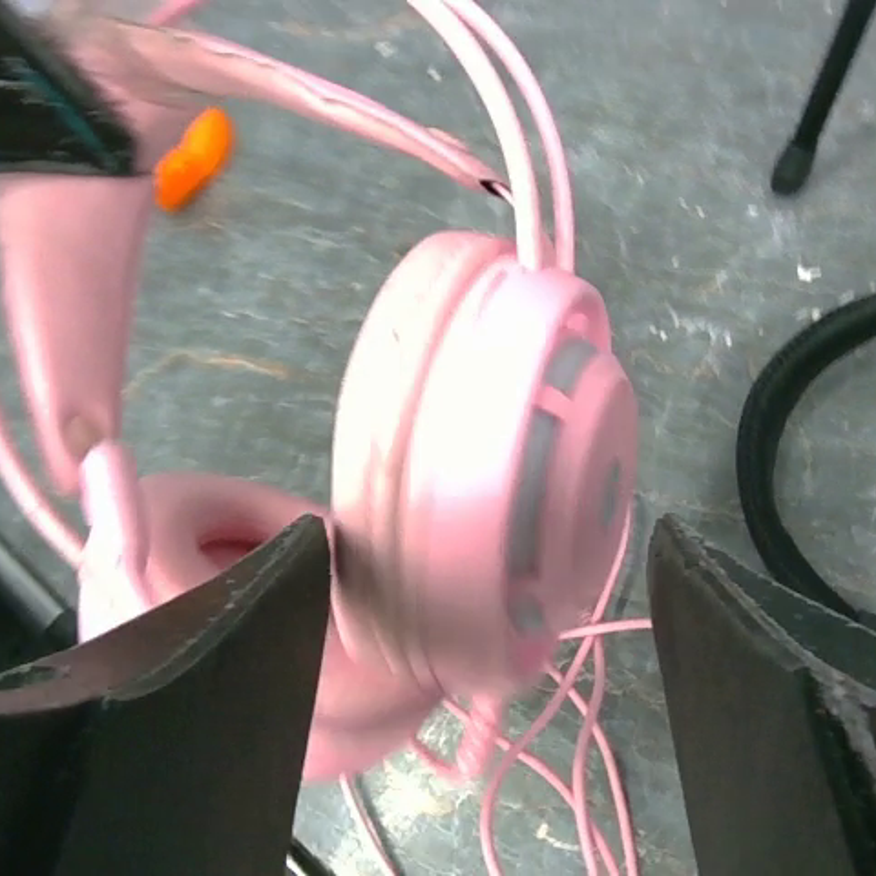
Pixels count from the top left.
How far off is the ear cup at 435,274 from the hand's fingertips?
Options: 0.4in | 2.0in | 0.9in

2.0in

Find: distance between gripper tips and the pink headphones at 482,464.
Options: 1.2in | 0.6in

0.6in

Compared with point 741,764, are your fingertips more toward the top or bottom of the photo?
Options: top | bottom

top

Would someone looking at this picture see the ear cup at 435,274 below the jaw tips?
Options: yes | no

no

